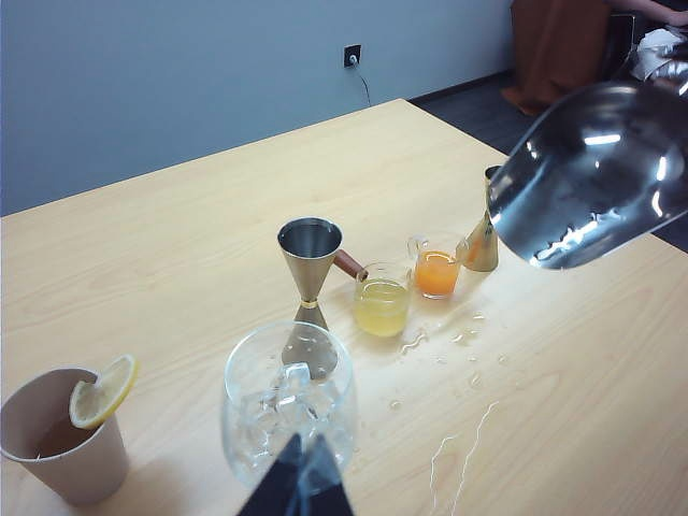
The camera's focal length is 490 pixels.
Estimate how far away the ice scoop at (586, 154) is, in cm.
32.7
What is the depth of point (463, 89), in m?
2.998
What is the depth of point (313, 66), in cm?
215.2
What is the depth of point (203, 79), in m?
1.849
